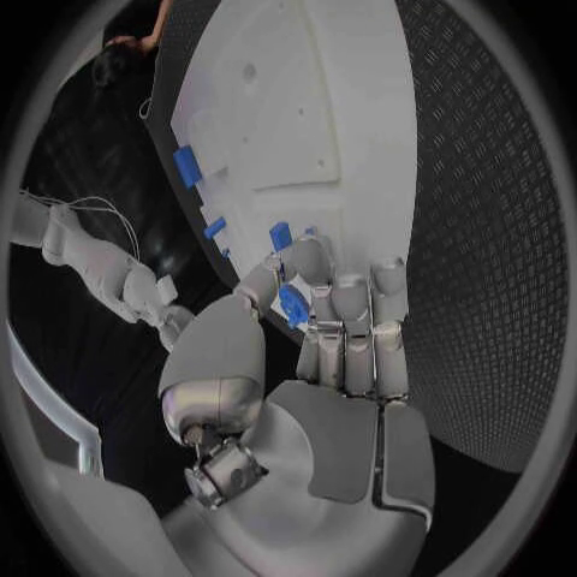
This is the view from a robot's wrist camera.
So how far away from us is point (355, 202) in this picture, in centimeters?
About 10.6 cm

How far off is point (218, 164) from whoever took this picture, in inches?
About 6.7 in

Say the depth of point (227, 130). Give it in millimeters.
About 133 mm

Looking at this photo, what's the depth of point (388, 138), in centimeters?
About 6.7 cm

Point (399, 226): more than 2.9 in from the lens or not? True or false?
True

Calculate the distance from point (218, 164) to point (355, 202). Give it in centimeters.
About 17.1 cm

